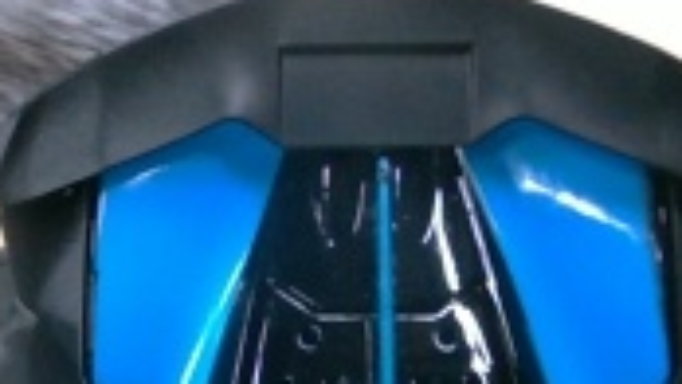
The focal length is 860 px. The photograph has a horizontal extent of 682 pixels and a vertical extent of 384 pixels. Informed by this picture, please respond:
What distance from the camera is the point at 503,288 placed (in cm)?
7.9

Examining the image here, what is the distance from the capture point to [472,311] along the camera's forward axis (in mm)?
80

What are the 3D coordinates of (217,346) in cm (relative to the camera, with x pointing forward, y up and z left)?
(7.7, -1.4, 1.1)

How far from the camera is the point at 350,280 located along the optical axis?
0.264 ft

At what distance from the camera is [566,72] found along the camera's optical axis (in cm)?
7.8

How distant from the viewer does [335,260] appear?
8.1 cm

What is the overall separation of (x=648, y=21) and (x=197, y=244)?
0.185 meters

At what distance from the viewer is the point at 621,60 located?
78 mm

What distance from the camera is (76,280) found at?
0.076 m

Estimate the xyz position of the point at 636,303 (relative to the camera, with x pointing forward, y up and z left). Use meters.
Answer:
(0.079, -0.010, -0.027)

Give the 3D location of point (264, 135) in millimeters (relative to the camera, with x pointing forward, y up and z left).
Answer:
(78, 5, 7)

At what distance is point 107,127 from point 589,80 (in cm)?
4.3

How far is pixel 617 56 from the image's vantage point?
78 millimetres

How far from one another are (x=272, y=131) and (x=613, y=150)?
31mm

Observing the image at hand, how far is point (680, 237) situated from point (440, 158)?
22 millimetres

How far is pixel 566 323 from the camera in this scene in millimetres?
78
